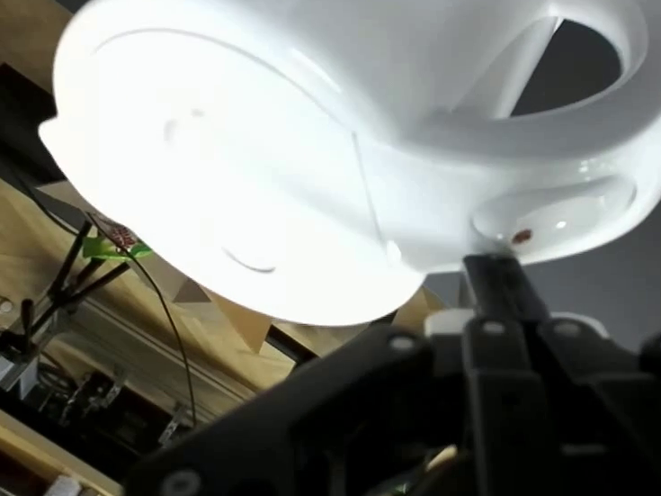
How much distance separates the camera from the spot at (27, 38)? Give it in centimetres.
around 174.1 cm

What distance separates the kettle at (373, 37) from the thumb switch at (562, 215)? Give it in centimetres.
around 6.3 cm

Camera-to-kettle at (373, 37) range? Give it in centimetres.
around 16.0 cm

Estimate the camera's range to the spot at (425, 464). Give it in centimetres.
around 12.4 cm

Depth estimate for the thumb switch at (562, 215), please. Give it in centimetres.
around 15.4 cm

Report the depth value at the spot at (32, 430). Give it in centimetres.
around 132.9 cm

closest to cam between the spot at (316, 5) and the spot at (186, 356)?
the spot at (316, 5)

